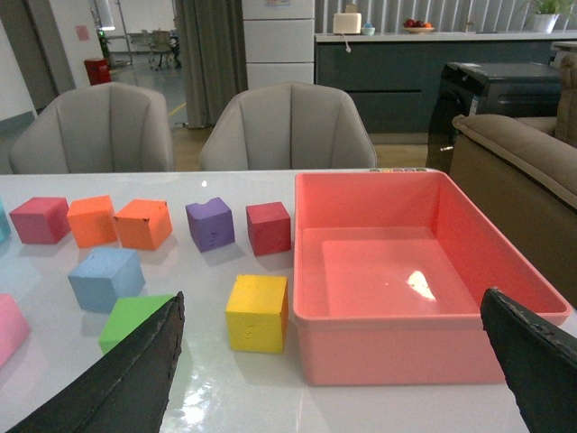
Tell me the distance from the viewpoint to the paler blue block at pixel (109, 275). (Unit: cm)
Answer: Roughly 43.2 cm.
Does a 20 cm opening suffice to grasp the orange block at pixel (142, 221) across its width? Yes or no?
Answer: yes
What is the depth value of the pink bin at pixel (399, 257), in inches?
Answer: It's roughly 21.8 in from the lens.
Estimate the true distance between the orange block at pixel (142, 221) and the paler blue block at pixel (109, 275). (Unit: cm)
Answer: Close to 14.2 cm.
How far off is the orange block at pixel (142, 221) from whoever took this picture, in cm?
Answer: Maybe 55.7 cm.
